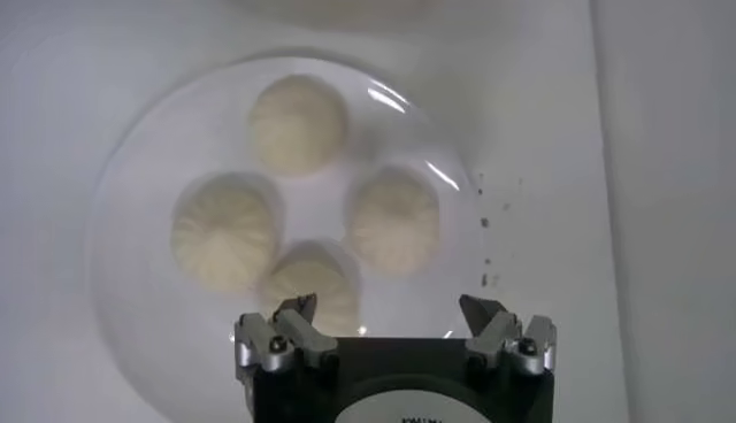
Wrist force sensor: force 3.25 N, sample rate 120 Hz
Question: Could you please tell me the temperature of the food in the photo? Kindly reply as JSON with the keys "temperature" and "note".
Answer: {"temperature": null, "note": "I can't tell the temperature of the food from a photo."}

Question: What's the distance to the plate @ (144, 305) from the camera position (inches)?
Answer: The depth is 11.4 in.

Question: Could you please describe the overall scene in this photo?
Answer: The photo looks down on a pale surface where several cream-coloured, pleated buns rest on a clear or whitish dish. A dark gripper with two metallic fingers reaches in from the bottom edge. A few small dark marks are visible on the surface to the right of the dish.

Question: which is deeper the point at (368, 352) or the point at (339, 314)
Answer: The point at (339, 314) is deeper.

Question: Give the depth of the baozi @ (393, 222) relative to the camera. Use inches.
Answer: It's 13.5 in away.

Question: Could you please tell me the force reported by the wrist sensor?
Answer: It reads 3.25 N.

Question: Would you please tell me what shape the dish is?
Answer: The dish is round.

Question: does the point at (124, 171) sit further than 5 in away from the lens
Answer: Yes

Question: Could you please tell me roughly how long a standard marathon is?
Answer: A standard marathon is about 42.2 kilometres long.

